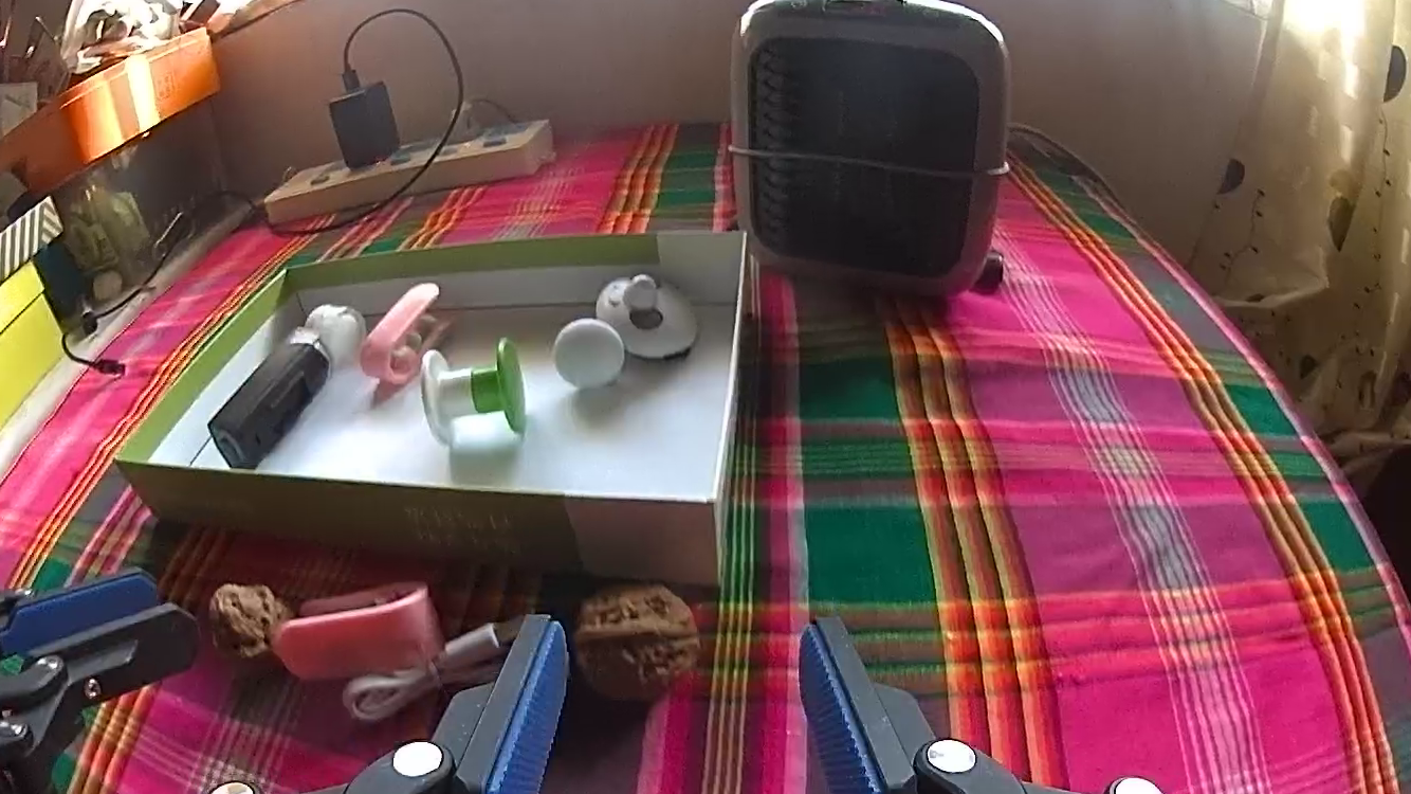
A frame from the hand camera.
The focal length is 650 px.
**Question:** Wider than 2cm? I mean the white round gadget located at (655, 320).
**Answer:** yes

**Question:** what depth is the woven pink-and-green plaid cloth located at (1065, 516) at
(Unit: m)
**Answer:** It's 0.18m away.

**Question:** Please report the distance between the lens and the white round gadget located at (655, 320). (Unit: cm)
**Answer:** It's about 24cm away.

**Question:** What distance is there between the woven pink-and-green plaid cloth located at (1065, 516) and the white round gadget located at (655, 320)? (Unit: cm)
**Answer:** About 16cm.

